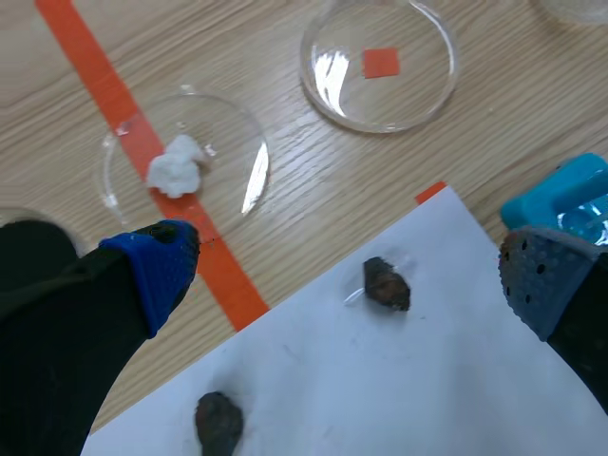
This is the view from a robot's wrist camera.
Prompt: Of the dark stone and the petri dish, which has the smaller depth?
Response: dark stone

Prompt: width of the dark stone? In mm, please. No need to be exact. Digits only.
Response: 20

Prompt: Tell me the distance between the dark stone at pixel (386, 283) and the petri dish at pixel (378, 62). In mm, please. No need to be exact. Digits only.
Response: 136

